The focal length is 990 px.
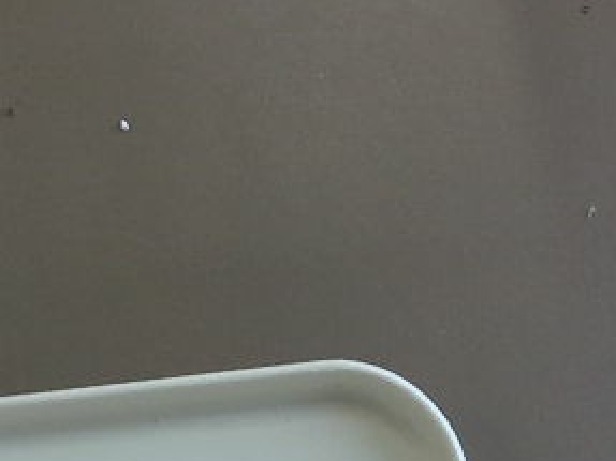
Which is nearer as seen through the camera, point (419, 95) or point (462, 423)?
point (462, 423)

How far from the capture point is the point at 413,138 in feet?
1.011

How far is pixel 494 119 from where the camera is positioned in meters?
0.310

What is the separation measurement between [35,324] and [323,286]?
0.087 m

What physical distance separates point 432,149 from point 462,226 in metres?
0.026

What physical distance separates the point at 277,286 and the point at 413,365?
1.80 inches

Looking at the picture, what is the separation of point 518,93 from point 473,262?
57 millimetres

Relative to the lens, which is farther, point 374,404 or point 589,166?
point 589,166

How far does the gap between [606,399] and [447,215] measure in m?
0.069

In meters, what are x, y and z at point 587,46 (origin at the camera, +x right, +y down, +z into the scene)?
(0.087, -0.058, 0.317)

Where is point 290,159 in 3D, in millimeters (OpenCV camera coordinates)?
(-5, -22, 307)

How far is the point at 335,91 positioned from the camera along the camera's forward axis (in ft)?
1.026

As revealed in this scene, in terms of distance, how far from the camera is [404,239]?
0.299 metres

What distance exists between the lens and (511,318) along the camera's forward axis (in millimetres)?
293

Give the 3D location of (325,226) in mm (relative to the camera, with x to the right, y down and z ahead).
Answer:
(5, -1, 300)

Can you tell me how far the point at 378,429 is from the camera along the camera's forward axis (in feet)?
0.919

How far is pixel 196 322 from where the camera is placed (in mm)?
292

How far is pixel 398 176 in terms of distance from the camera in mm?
305

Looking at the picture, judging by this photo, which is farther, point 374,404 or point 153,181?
point 153,181

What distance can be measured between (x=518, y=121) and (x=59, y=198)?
0.144m

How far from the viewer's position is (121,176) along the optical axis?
305mm
